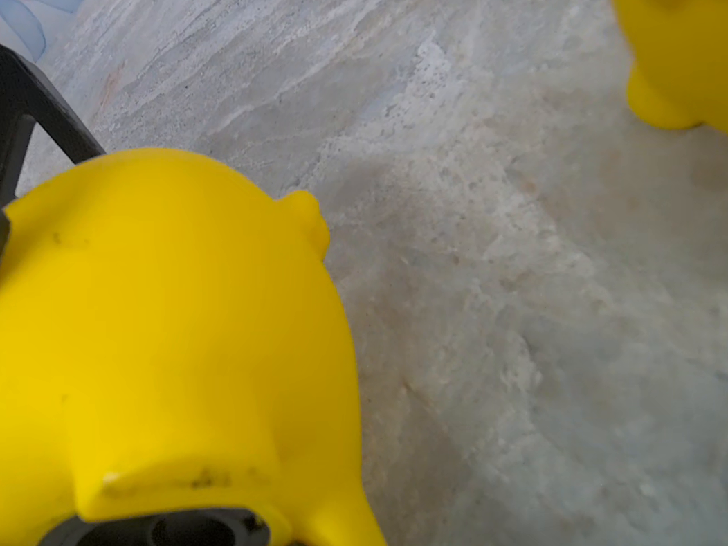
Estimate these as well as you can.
### Estimate, in the real 3D scene, the distance from the spot at pixel x=327, y=519 to the spot at pixel x=389, y=387.
A: 1.5 centimetres
B: 3.8 centimetres
C: 2.4 centimetres
D: 6.0 centimetres
D

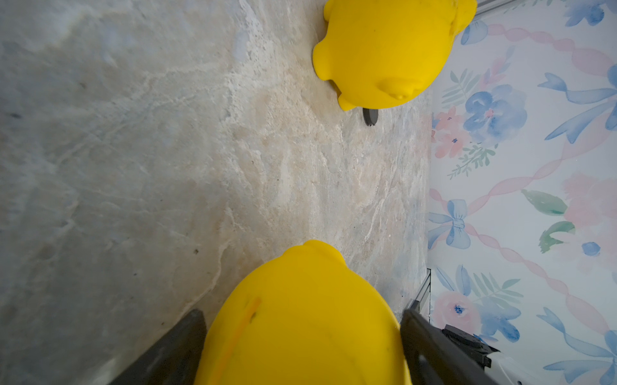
### Estimate, in the real 3D scene, the distance from the spot at pixel x=85, y=119 to the spot at pixel x=58, y=353.
A: 8.2 centimetres
B: 22.1 centimetres
C: 13.4 centimetres
A

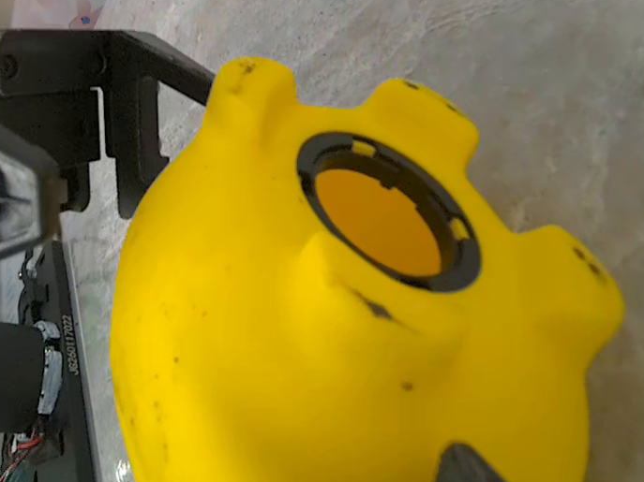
### Estimate, in the real 3D scene, the distance from the spot at pixel x=611, y=193 to the spot at pixel x=389, y=39.
A: 2.3 centimetres
B: 4.7 centimetres
C: 9.8 centimetres
D: 1.1 centimetres
C

